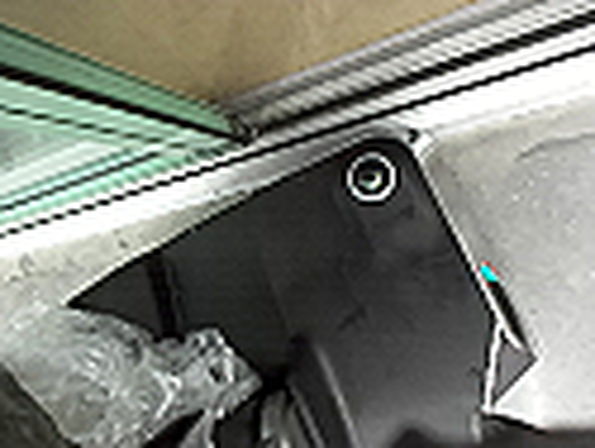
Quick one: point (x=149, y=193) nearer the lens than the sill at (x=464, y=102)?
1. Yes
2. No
2
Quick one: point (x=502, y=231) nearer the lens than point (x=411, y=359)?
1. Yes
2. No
2
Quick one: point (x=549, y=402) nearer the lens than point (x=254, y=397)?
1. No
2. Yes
1
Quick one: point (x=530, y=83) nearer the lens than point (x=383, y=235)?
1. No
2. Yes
1
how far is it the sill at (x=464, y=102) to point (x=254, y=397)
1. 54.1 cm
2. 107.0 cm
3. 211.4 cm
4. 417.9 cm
1
